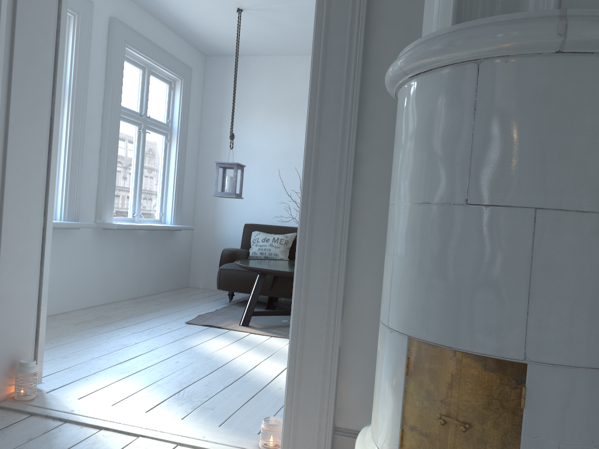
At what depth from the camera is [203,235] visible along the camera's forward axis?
20.6ft

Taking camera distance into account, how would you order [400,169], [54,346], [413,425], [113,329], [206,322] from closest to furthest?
[413,425], [400,169], [54,346], [113,329], [206,322]

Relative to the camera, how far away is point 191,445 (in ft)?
6.44

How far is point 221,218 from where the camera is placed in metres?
6.23

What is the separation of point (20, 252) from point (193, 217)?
4051 millimetres

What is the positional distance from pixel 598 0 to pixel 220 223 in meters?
5.39

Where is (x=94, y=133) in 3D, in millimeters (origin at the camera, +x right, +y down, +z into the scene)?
(-1751, -858, 4430)

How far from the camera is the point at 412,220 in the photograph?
1.25 meters

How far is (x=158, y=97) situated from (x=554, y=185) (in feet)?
16.6

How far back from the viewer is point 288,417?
1.80 metres

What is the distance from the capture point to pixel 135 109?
16.8ft

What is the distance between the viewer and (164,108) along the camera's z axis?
563 centimetres

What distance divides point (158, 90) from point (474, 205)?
196 inches

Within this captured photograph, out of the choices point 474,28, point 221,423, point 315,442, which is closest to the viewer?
point 474,28

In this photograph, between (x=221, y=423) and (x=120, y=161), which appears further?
(x=120, y=161)

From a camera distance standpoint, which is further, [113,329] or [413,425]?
[113,329]

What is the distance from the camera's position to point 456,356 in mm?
1133

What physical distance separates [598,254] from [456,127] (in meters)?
0.39

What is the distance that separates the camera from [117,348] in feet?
10.7

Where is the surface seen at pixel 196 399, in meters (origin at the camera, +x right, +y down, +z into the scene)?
(-0.50, 0.79, 2.49)

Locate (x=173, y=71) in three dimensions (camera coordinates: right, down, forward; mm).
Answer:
(-1331, -1721, 5475)

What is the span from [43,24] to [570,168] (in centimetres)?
225

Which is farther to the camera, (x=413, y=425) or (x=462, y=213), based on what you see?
(x=413, y=425)
